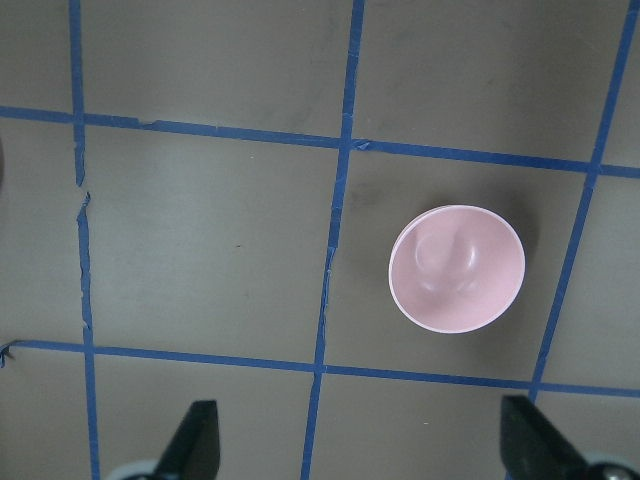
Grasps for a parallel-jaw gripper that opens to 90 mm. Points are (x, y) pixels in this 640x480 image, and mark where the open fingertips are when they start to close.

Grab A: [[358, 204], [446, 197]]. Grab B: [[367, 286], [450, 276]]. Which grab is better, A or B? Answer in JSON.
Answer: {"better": "B", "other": "finger_hits_object"}

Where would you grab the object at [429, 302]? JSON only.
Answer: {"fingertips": [[460, 251], [510, 214]]}

